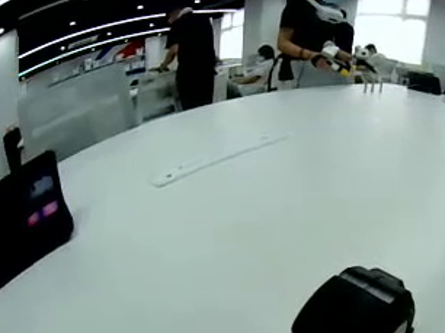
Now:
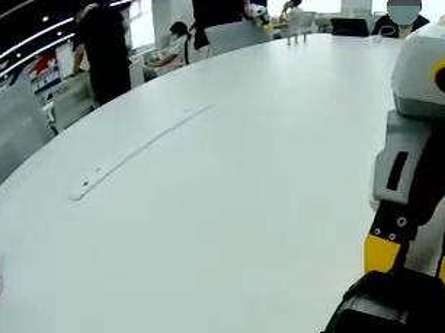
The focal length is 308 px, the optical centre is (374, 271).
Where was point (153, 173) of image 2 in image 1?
[232, 181]
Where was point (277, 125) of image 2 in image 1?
[340, 166]
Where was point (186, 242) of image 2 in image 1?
[252, 238]
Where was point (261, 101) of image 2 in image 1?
[331, 141]
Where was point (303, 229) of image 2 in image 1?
[342, 247]
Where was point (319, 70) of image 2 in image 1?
[392, 120]
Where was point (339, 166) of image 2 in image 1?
[382, 208]
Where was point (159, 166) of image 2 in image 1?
[238, 177]
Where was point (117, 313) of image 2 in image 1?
[185, 272]
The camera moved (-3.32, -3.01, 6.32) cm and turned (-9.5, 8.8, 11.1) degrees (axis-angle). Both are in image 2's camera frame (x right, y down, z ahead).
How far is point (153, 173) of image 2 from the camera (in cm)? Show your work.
Match in image 1: (232, 181)
Lens distortion: too large to triangulate
Depth ≈ 28.2 cm
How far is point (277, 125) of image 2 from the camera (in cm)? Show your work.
Match in image 1: (340, 166)
Lens distortion: too large to triangulate
Depth ≈ 36.9 cm
